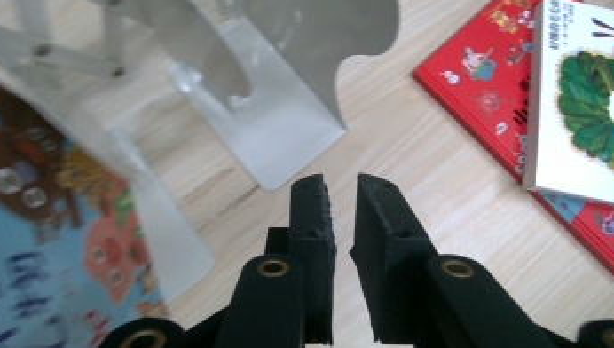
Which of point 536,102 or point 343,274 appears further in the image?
point 536,102

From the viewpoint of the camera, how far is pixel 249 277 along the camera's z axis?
7.0 cm

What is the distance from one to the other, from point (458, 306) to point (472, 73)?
12.29 inches

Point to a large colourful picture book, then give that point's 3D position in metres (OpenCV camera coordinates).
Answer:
[11, 235], at (-0.127, 0.026, 0.163)

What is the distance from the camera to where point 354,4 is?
0.646 feet

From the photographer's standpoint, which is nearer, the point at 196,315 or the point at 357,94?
the point at 196,315

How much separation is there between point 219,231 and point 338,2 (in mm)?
182

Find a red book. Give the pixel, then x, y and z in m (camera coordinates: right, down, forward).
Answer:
(480, 75), at (0.148, -0.084, 0.330)

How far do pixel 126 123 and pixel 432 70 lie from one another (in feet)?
0.84

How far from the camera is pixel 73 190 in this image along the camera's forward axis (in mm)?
223

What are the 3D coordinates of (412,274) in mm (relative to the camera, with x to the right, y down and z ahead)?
(22, 21, 78)

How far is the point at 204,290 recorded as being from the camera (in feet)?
0.93

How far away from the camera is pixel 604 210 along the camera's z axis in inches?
12.22

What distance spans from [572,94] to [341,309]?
0.843ft

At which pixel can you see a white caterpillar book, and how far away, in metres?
(606,102), 0.317 metres

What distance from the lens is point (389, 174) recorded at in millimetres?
315

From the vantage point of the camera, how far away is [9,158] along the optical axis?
0.598 feet

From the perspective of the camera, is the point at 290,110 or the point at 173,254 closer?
the point at 173,254

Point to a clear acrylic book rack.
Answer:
(286, 128)

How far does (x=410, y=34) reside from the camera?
0.35 m

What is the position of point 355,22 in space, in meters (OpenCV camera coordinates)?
(0.026, -0.081, 0.206)
